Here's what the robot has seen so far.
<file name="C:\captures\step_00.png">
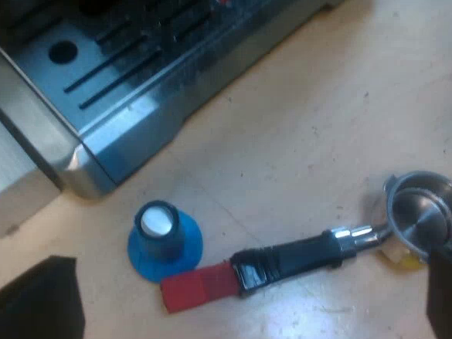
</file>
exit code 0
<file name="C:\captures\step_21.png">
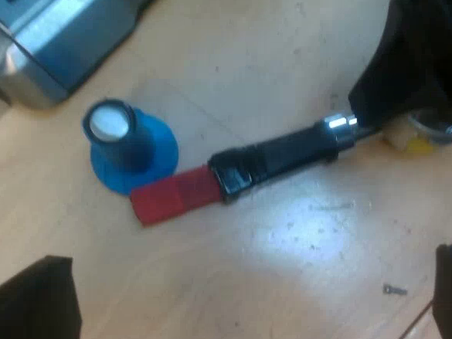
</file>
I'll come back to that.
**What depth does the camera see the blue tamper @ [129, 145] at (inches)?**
around 8.9 in

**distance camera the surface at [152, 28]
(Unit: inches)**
around 11.9 in

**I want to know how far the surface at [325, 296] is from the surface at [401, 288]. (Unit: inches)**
around 1.7 in

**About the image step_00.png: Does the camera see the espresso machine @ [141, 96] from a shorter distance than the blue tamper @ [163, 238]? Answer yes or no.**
no

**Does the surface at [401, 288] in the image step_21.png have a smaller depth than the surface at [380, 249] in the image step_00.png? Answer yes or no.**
yes

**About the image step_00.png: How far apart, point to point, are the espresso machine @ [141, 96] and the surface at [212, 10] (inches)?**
around 3.1 in

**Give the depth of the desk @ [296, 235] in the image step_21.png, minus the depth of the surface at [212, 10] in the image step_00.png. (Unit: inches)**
-2.0 in

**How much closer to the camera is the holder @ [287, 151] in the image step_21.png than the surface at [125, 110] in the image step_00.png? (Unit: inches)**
1.6 in

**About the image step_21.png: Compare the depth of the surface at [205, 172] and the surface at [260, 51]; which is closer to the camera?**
the surface at [205, 172]

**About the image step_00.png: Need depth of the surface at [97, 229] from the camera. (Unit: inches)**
around 12.9 in

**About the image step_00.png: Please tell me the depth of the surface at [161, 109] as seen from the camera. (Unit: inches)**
around 12.1 in

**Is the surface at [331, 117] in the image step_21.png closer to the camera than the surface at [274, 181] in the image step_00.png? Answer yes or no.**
yes

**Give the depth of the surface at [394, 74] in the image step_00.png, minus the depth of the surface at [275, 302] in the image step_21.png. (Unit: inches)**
4.5 in

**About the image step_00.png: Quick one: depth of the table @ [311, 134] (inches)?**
around 14.1 in

